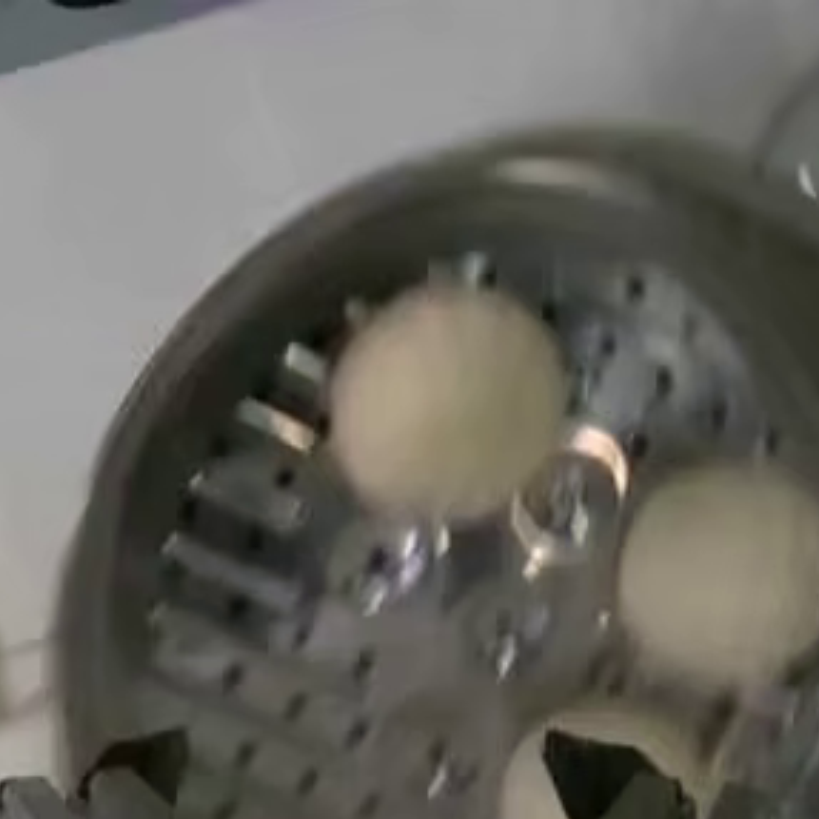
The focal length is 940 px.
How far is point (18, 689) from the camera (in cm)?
45.4
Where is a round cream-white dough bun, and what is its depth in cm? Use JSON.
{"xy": [449, 380], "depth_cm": 27.4}
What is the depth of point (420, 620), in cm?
32.9
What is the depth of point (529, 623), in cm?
33.5
